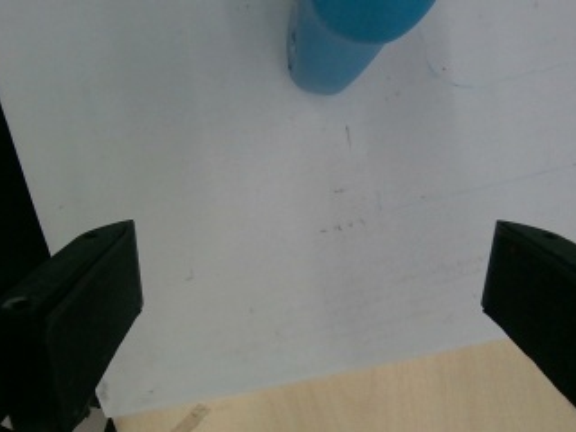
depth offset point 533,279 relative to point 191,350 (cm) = -22
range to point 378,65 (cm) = 28
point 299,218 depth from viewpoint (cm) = 29
